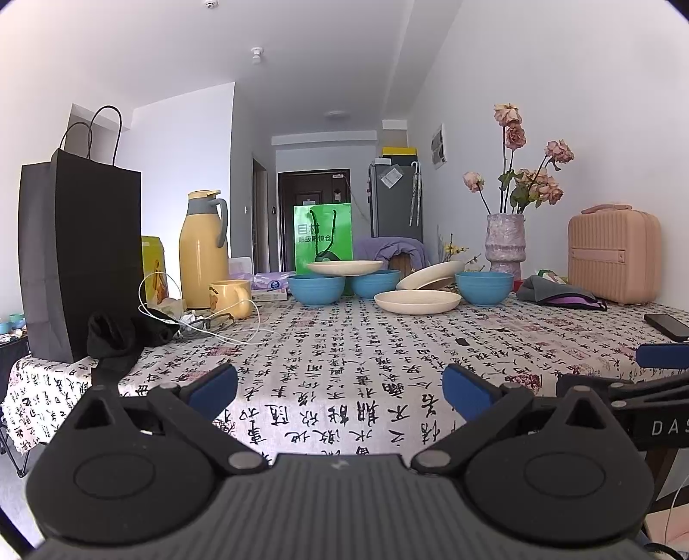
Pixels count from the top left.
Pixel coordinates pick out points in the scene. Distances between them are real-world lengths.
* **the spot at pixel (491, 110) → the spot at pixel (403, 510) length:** 1.98 meters
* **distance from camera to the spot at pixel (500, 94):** 1.34 meters
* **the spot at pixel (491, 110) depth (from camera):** 1.49 meters
